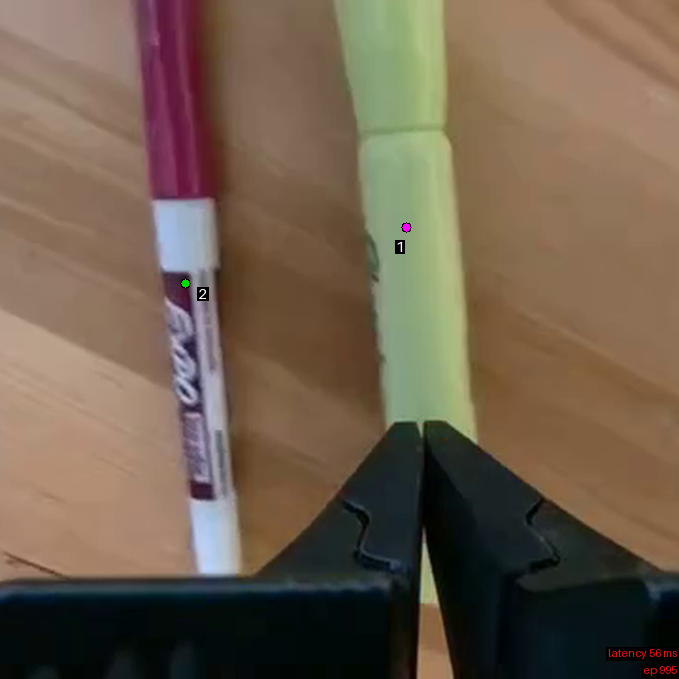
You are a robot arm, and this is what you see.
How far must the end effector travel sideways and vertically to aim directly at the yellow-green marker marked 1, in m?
Needs 0.004 m left and 0.035 m up to point at the yellow-green marker marked 1.
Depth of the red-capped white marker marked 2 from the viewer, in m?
Looks like 0.119 m.
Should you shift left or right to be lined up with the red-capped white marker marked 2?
Easy: left.
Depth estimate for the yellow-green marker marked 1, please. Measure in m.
Roughly 0.113 m.
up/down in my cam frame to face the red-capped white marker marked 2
Looks like up.
